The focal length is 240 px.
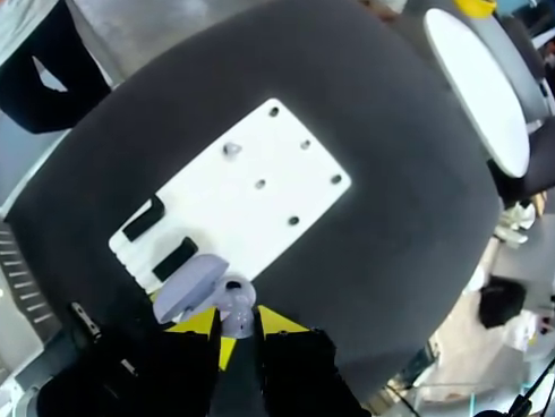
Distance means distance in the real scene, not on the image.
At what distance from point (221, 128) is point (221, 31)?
196mm

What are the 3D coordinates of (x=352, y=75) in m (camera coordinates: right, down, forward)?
(0.129, -0.219, 0.339)

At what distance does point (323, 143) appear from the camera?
31.7 cm

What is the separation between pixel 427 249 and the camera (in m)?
0.333

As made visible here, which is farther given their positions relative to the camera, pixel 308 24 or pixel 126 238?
pixel 308 24

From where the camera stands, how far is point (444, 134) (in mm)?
362

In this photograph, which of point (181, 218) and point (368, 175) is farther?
point (368, 175)

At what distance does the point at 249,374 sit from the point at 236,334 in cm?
22.6

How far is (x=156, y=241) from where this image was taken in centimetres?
26.1

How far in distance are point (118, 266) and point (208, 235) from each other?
0.130 meters

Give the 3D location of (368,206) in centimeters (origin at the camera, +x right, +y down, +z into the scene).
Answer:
(12.8, -0.4, 32.0)

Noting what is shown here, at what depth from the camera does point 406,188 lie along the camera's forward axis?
33.4cm

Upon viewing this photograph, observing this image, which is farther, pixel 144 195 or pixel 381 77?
pixel 381 77

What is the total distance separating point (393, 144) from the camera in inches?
13.30

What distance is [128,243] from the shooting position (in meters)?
0.253

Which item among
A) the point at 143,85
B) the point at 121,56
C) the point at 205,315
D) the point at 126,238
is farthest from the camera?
the point at 121,56

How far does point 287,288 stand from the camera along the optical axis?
289 mm

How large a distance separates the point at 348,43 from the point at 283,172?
11.35 inches

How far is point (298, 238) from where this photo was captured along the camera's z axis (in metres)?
0.297

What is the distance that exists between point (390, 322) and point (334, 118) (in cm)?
31.5

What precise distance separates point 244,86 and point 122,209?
235 mm

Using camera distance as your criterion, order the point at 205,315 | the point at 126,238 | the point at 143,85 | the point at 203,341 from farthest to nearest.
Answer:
1. the point at 143,85
2. the point at 126,238
3. the point at 205,315
4. the point at 203,341

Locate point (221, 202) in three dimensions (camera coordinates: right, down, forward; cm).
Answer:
(-6.6, -0.8, 28.1)
